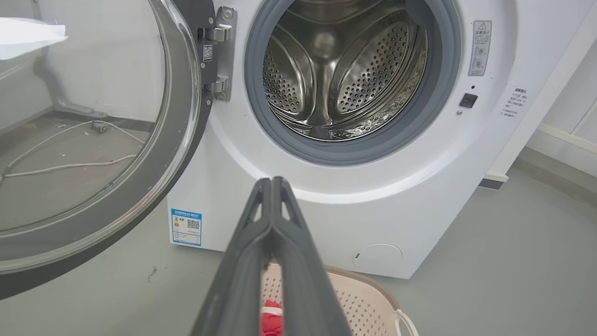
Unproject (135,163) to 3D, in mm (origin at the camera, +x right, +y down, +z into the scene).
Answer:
(-200, -6, 318)

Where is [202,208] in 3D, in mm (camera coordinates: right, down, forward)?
(-206, 87, 569)

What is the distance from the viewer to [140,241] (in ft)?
2.14

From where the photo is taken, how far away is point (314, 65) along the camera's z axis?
798mm

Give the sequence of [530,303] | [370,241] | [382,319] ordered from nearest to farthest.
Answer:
[382,319], [370,241], [530,303]

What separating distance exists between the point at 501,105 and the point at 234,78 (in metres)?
0.43

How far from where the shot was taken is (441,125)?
1.625ft

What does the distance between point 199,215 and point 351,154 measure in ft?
1.14

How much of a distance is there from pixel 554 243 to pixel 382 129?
38.13 inches

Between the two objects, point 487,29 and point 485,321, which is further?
point 485,321

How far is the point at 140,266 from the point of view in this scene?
23.60 inches

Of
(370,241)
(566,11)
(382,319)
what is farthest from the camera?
(370,241)

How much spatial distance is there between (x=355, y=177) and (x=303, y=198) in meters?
0.11

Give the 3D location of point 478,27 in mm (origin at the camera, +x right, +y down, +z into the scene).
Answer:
(262, -206, 408)

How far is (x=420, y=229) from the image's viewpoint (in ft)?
1.99

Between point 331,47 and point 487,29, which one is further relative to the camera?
point 331,47

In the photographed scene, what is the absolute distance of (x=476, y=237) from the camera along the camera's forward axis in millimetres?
960

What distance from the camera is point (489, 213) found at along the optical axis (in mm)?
1099

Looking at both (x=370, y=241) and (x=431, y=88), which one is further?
(x=370, y=241)

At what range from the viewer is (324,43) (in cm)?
77.1

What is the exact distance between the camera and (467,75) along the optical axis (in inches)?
17.63

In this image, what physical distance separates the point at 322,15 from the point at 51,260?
0.74 m

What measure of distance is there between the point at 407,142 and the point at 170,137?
1.324 ft
